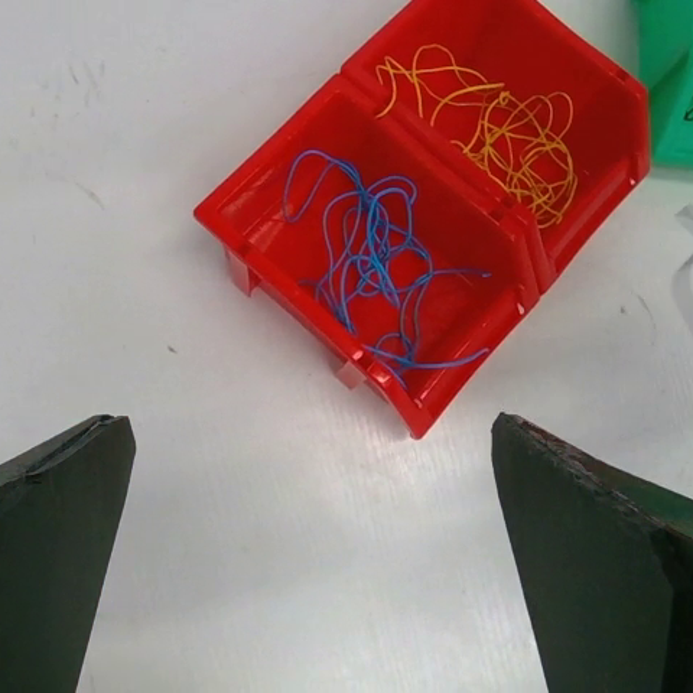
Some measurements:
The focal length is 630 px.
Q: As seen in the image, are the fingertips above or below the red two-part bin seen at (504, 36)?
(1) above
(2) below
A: 2
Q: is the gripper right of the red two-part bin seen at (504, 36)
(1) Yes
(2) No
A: 2
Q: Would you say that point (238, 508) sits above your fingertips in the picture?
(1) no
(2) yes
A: 1
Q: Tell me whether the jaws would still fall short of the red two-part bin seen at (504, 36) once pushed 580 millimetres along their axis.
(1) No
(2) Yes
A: 1
